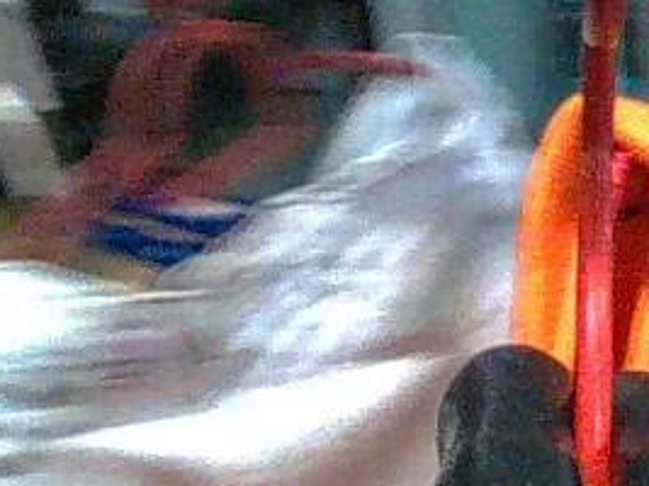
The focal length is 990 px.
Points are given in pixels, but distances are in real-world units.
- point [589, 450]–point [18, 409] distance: 31.0 centimeters
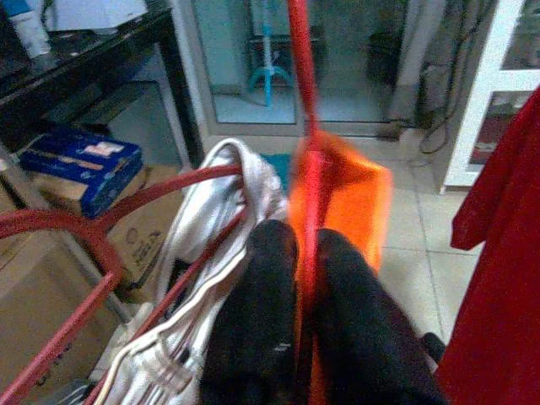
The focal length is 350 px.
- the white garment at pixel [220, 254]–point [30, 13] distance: 85.7 centimeters
